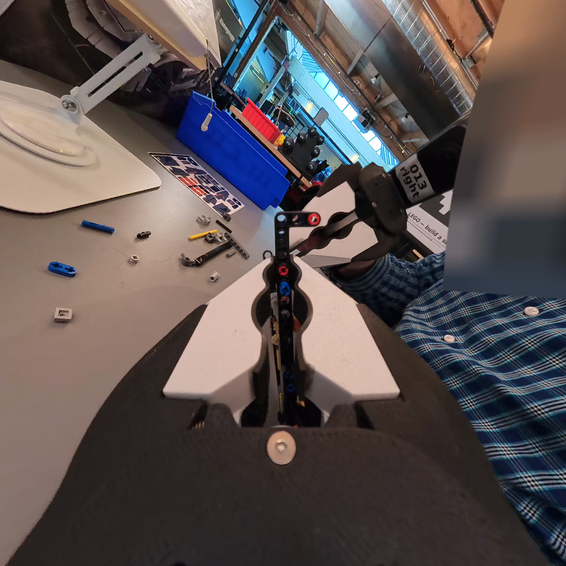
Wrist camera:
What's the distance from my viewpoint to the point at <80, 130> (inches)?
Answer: 11.8
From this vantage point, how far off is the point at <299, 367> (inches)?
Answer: 2.8
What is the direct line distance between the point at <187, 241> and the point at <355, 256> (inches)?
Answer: 8.4
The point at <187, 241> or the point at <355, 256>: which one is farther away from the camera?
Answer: point at <187, 241>
